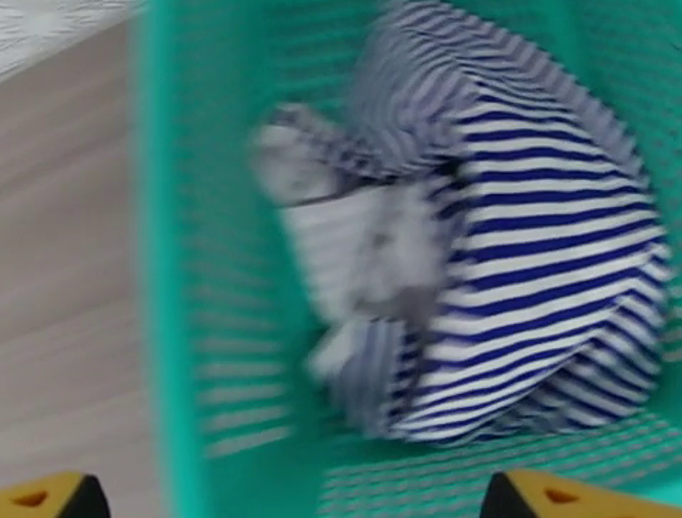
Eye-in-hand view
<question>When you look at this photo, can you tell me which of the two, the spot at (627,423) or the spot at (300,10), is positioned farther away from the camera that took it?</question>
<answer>I'd go with the spot at (300,10).</answer>
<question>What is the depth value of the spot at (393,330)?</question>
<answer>Depth: 27.4 centimeters.</answer>
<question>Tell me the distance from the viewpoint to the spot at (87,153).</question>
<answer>It's about 34.9 centimeters away.</answer>
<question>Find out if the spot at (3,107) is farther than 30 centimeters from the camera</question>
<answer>yes</answer>
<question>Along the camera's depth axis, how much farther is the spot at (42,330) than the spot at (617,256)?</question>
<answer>The spot at (42,330) sits 8.5 centimeters further back.</answer>
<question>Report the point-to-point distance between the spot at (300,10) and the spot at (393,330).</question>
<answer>roughly 20.9 centimeters</answer>
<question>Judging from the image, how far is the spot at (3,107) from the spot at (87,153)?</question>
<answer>approx 8.9 centimeters</answer>
